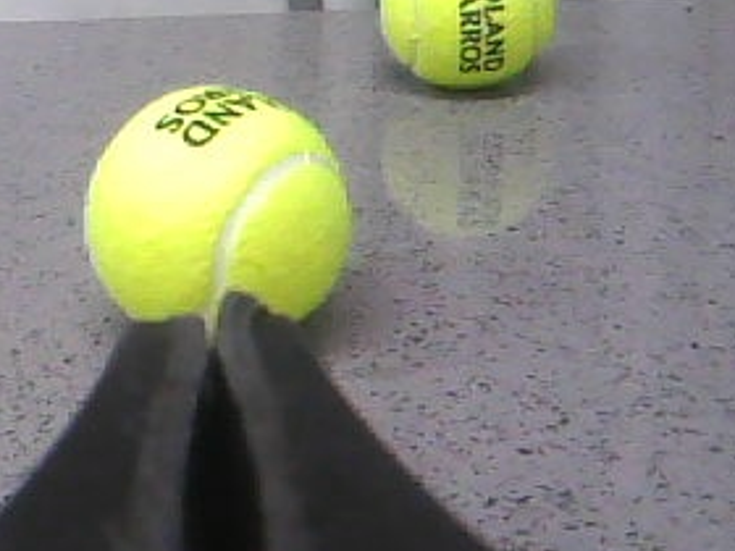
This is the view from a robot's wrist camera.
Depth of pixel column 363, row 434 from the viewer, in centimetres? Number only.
10

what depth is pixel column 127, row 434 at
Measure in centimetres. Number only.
10

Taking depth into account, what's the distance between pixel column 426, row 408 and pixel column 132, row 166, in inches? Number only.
4

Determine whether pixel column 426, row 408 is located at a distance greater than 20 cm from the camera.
yes

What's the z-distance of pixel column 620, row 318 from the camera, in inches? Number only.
14

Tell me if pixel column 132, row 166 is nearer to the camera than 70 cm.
yes

